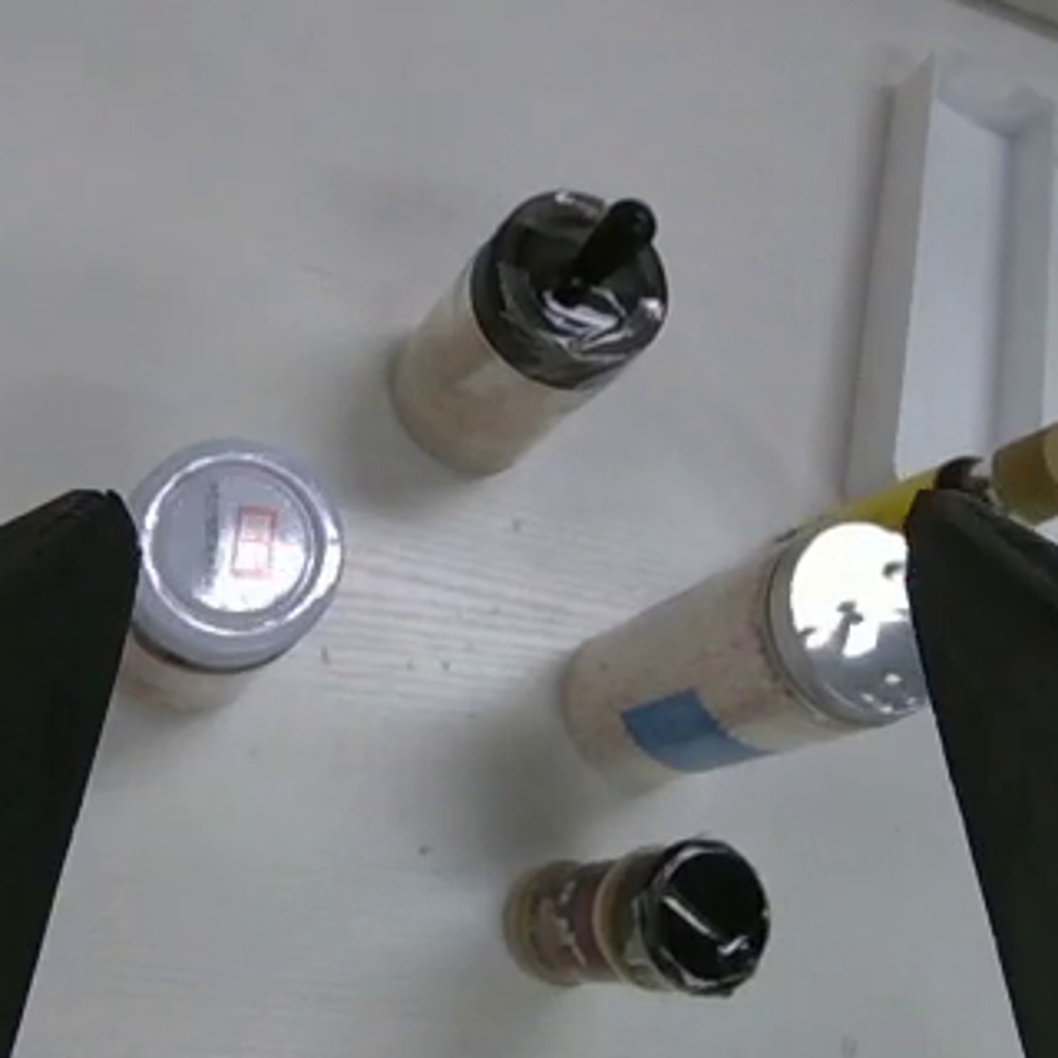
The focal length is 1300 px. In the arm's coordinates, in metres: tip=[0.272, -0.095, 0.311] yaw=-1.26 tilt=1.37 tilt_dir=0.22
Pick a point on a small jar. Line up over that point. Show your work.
Small jar: at (791, 652)
Going straight down, the gripper lands at: (153, 827)
Gap right in the image ≈ 0.144 m
Gap up in the image ≈ 0.036 m
Image right, in the arm's axes = (cos(yaw), sin(yaw)) = (cos(-1.26), sin(-1.26)) = (0.306, -0.952)
Image up, in the arm's axes = (-sin(yaw), cos(yaw)) = (0.952, 0.306)
Move = gap right × image right + gap up × image up = 0.144 × (0.306, -0.952) + 0.036 × (0.952, 0.306) = (0.078, -0.126) m
Target = tip + move = (0.272, -0.095) + (0.078, -0.126) = (0.350, -0.221) m
Length of the move = √(0.078² + (-0.126)²) = 0.148 m
Lined up before the move (within 0.02 m)? 0.148 ≥ 0.02, so no
